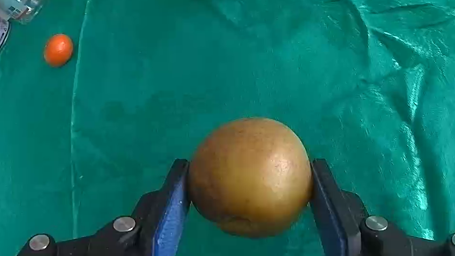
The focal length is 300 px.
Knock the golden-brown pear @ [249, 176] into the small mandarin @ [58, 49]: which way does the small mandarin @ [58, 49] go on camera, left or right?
Left.
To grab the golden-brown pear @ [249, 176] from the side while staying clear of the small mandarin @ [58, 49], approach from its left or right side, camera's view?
Right.
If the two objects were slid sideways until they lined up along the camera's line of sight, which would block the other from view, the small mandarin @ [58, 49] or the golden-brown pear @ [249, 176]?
The golden-brown pear.
